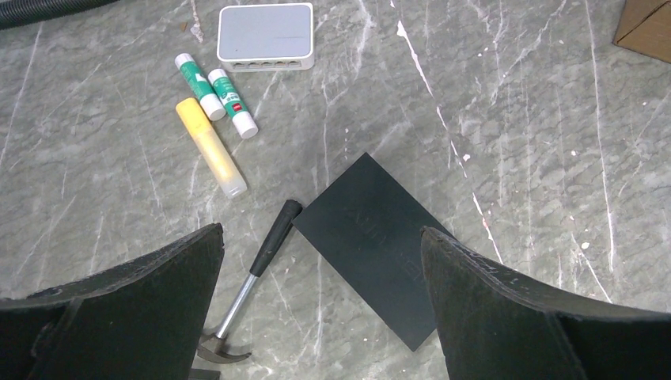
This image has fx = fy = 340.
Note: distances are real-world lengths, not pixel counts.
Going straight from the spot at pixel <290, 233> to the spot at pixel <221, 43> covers two hundred seventeen millimetres.
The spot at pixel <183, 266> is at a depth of one hundred ten millimetres.
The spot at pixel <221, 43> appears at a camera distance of three hundred sixty-seven millimetres.
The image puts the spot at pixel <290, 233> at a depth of three hundred forty-five millimetres.
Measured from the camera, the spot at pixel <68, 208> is three hundred fifty-seven millimetres away.
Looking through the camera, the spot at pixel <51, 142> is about three hundred seventy-three millimetres away.
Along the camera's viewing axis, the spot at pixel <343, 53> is three hundred eighty-five millimetres out.
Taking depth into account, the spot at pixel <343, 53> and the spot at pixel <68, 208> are three hundred forty millimetres apart.
